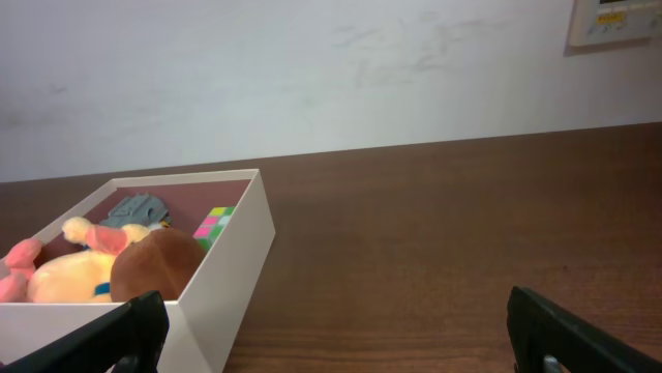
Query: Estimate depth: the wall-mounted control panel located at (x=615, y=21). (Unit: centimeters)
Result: The depth is 48.9 cm.
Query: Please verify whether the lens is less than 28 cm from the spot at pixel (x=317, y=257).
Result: No.
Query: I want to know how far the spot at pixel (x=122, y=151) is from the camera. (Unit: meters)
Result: The depth is 0.655 m.
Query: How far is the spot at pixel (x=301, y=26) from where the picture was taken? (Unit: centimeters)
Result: The depth is 53.2 cm.
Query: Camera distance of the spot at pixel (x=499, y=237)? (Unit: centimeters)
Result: Approximately 36.9 cm.
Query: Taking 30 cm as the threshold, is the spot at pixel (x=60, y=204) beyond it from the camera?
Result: Yes.
